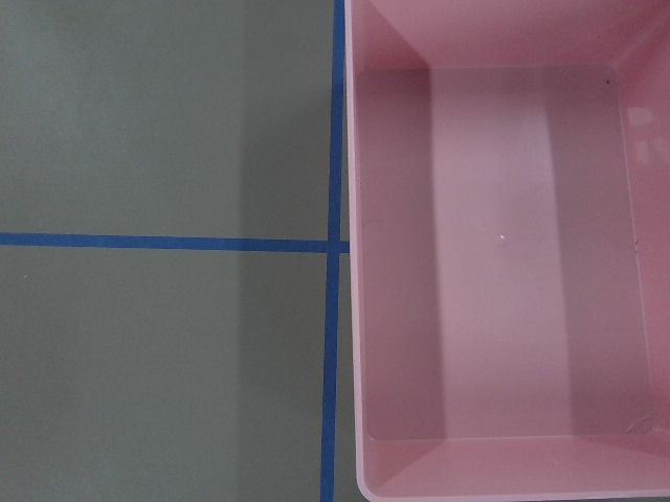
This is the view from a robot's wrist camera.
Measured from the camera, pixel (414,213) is 39cm away.
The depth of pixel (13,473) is 36cm.
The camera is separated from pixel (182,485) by 36cm.
